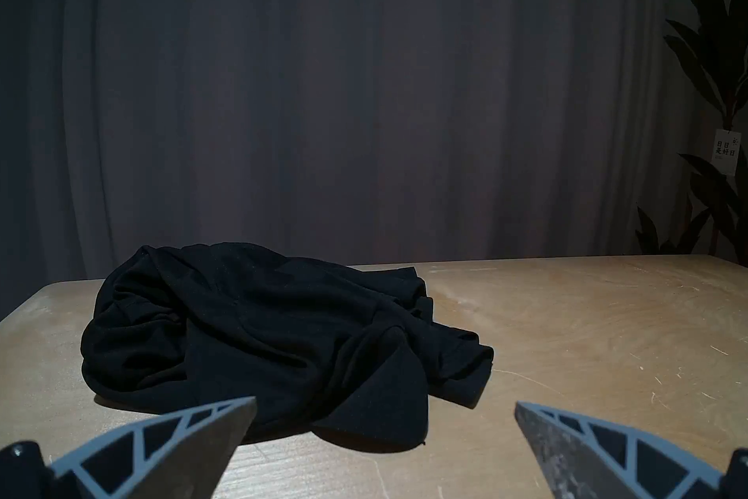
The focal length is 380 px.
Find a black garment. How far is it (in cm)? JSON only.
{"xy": [269, 334], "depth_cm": 22.7}
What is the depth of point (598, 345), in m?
0.34
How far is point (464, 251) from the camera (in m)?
1.18
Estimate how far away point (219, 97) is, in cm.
85.6
